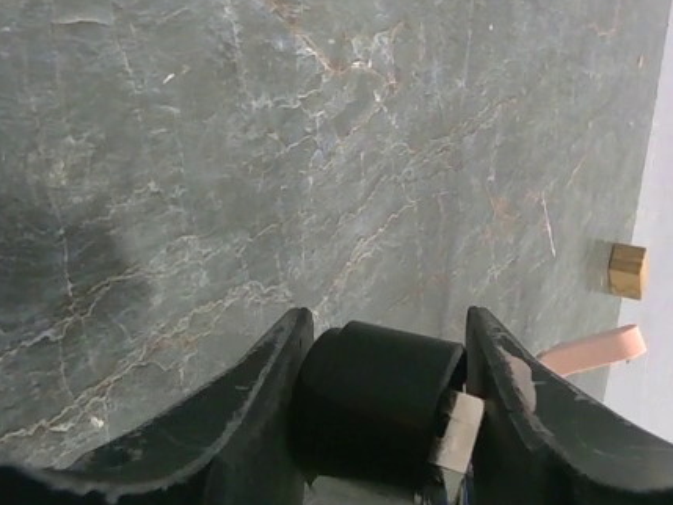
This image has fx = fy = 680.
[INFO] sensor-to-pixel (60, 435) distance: 137 mm.
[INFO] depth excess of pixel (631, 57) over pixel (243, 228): 377 mm.
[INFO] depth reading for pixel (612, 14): 469 mm.
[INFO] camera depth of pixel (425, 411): 112 mm.
